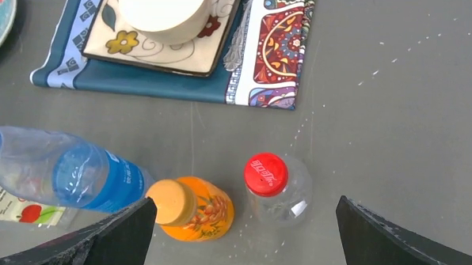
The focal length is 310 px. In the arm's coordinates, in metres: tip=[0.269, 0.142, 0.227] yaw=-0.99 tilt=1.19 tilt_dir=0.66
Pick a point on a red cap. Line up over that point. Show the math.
Red cap: at (266, 172)
Where the gripper would land: (286, 237)
Gap right in the picture ≈ 0.002 m
Gap up in the picture ≈ 0.031 m
Picture right, in the arm's axes = (cos(yaw), sin(yaw)) = (cos(-0.99), sin(-0.99)) = (0.549, -0.836)
Picture up, in the arm's axes = (-sin(yaw), cos(yaw)) = (0.836, 0.549)
Move = gap right · picture right + gap up · picture up = 0.002 · (0.549, -0.836) + 0.031 · (0.836, 0.549) = (0.027, 0.015) m
New position = tip + move = (0.269, 0.142) + (0.027, 0.015) = (0.296, 0.157) m
Length of the move = √(0.027² + 0.015²) = 0.031 m
Lined up before the move (within 0.02 m)? 0.031 ≥ 0.02, so no
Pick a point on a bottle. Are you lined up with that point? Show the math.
Bottle: at (48, 168)
Where the gripper would land: (286, 237)
Gap right in the picture ≈ -0.168 m
Gap up in the picture ≈ 0.042 m
Picture right, in the arm's axes = (cos(yaw), sin(yaw)) = (cos(-0.99), sin(-0.99)) = (0.549, -0.836)
Picture up, in the arm's axes = (-sin(yaw), cos(yaw)) = (0.836, 0.549)
Move = gap right · picture right + gap up · picture up = -0.168 · (0.549, -0.836) + 0.042 · (0.836, 0.549) = (-0.057, 0.164) m
New position = tip + move = (0.269, 0.142) + (-0.057, 0.164) = (0.212, 0.306) m
Length of the move = √((-0.057)² + 0.164²) = 0.174 m
Lined up (within 0.02 m)? 0.174 ≥ 0.02, so no
